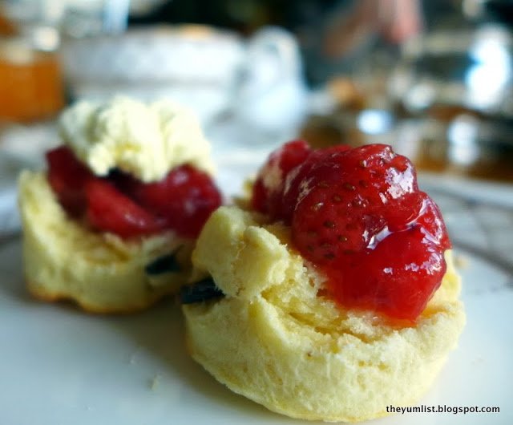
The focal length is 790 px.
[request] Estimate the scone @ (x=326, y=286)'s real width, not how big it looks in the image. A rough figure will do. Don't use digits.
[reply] Fifty-three millimetres
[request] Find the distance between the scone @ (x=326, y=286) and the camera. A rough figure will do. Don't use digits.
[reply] One hundred forty-nine millimetres
